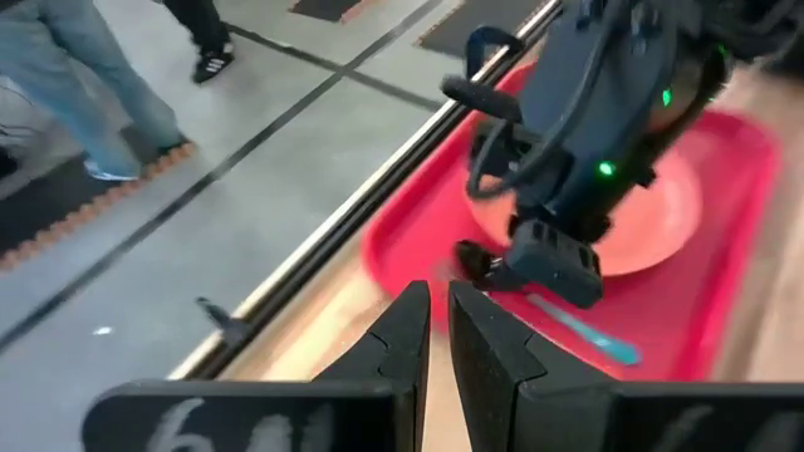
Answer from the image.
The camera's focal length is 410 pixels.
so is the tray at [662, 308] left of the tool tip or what nope
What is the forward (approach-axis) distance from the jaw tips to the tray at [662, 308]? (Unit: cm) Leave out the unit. 25.6
